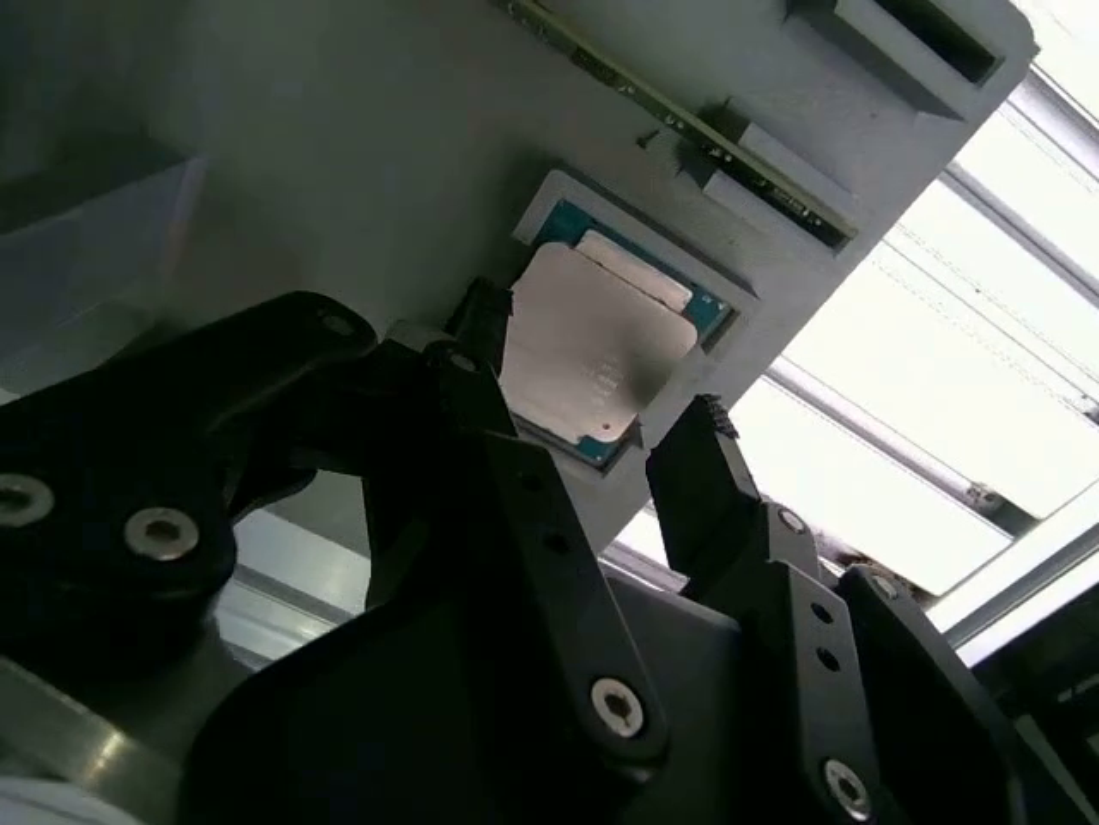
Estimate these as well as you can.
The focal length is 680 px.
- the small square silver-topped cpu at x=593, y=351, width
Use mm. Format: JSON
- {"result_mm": 40}
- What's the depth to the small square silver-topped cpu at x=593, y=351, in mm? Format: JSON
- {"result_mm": 157}
